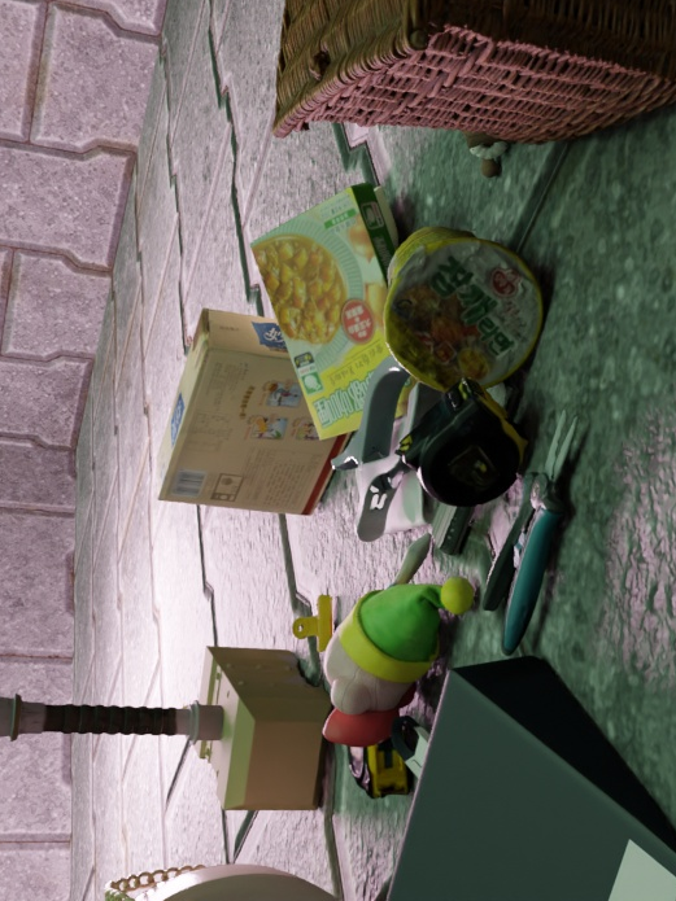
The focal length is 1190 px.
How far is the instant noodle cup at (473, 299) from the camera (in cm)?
77.1
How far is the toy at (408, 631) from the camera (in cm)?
82.8
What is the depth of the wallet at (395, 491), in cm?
90.1
